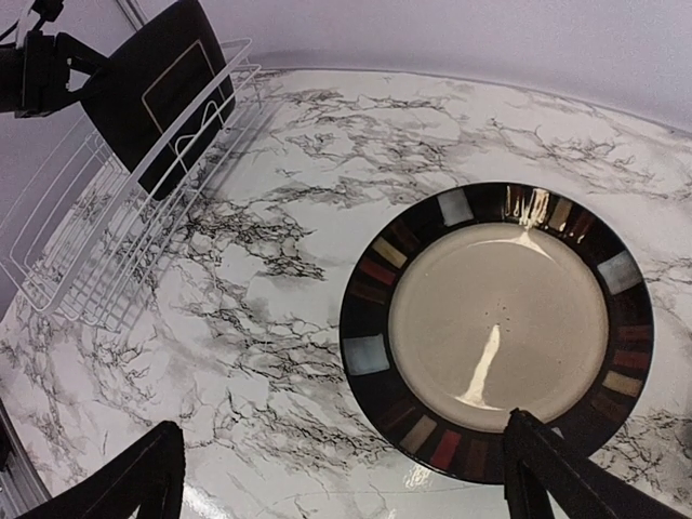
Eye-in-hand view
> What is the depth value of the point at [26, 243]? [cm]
approx. 53.8 cm
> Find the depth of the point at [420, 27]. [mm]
approx. 421 mm
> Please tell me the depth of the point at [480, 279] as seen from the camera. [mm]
approx. 260 mm
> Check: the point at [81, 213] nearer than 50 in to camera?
yep
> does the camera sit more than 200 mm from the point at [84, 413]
yep
